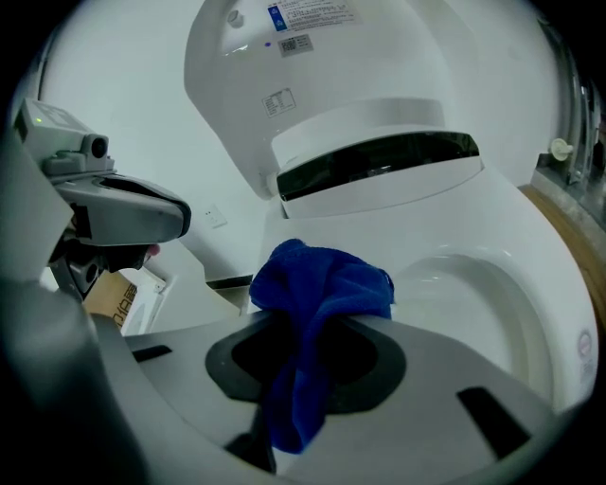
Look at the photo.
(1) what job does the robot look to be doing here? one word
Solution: Cleaning
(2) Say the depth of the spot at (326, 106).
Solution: about 170 millimeters
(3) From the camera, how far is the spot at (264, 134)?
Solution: about 197 millimeters
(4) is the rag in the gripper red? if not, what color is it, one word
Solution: Blue
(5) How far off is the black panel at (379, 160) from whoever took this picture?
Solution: about 140 millimeters
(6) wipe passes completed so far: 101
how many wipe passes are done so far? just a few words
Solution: 101 wipe passes
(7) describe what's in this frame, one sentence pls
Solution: A gripper holds a blue cloth over a white toilet with its lid up, with another gray device visible at the left.
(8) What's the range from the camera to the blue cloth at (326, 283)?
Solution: about 101 millimeters
